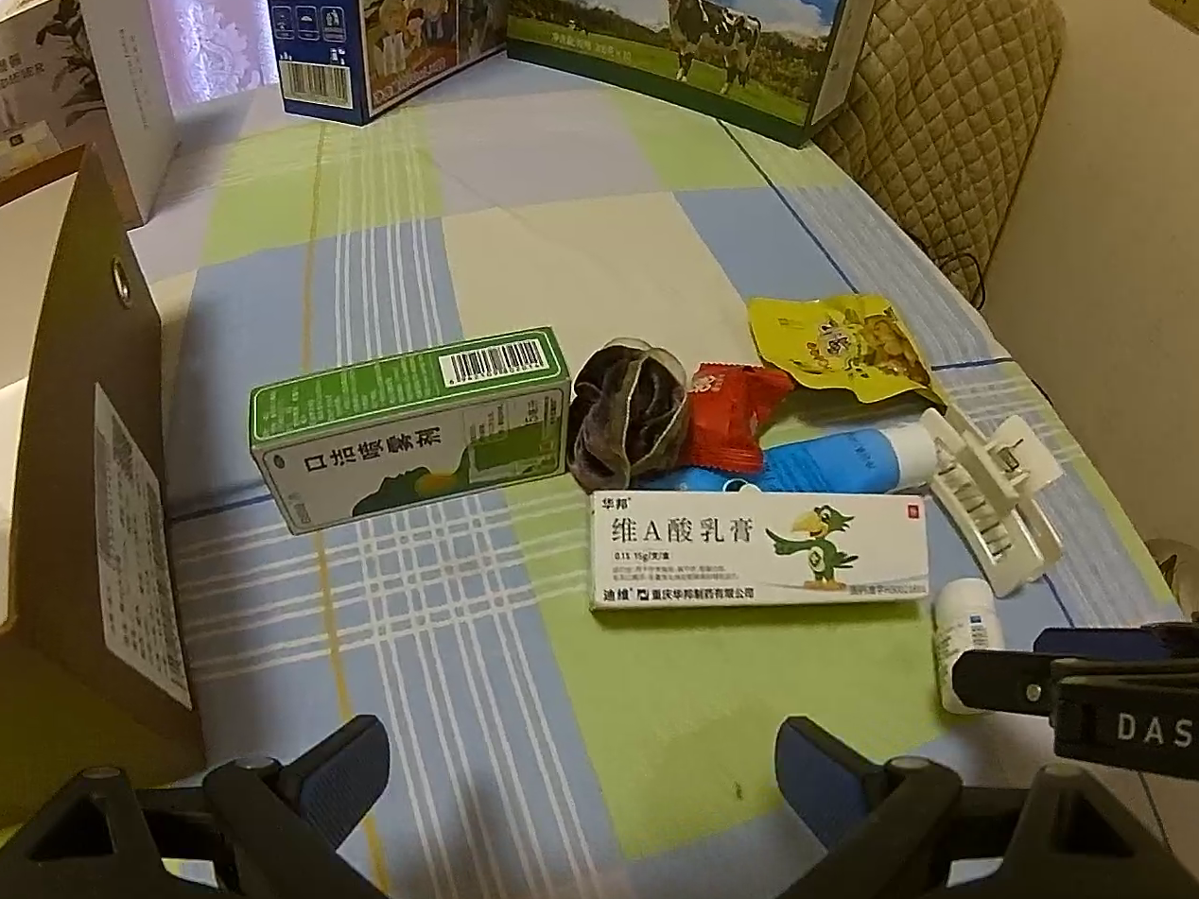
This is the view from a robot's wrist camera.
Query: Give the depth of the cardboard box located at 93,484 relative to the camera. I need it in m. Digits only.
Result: 0.169
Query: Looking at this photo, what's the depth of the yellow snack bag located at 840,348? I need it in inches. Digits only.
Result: 12.0
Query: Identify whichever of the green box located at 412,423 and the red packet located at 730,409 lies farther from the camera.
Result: red packet
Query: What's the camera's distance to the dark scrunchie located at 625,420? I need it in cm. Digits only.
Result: 23.3
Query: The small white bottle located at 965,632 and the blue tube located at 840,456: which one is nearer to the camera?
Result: small white bottle
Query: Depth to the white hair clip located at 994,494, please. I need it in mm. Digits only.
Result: 249
